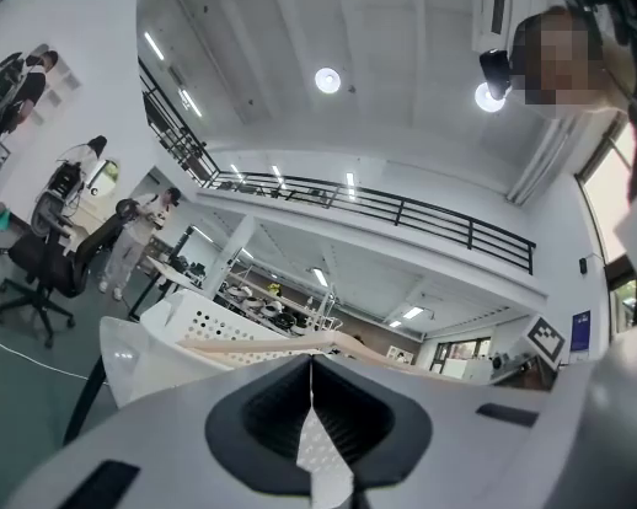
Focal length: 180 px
depth of pixel <324, 241>
(1) 5.9 meters
(2) 2.0 meters
(3) 3.4 meters
(4) 1.1 meters
Answer: 3
depth of pixel <234, 138>
(1) 5.2 meters
(2) 10.7 meters
Answer: 1
depth of pixel <416, 258>
(1) 2.7 meters
(2) 1.2 meters
(3) 0.6 meters
Answer: 1
